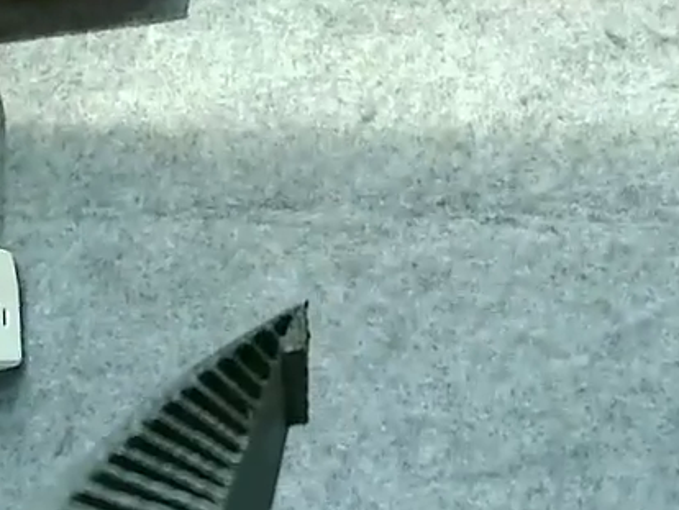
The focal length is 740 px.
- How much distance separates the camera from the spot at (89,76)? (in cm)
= 31.9
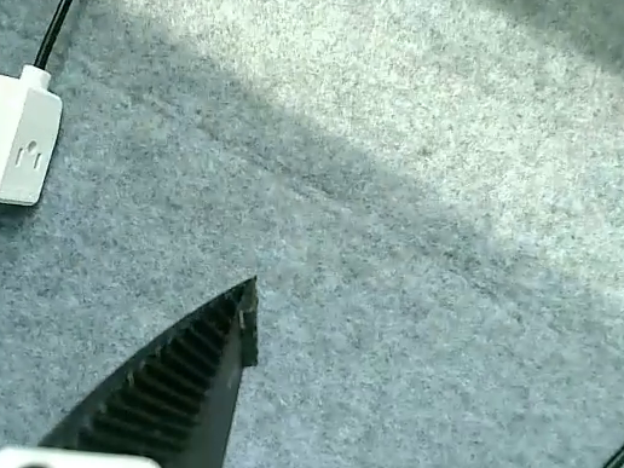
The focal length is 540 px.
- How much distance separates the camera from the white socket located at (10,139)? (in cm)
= 20.5
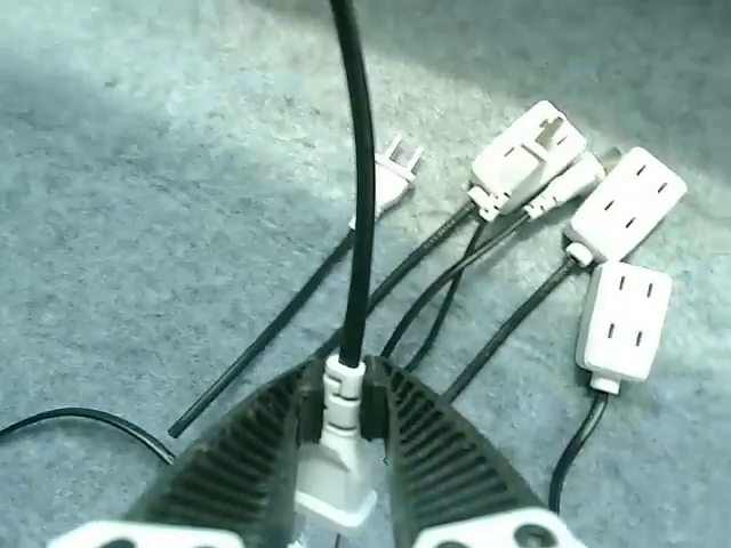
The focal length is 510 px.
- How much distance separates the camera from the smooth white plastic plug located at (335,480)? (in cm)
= 12.4
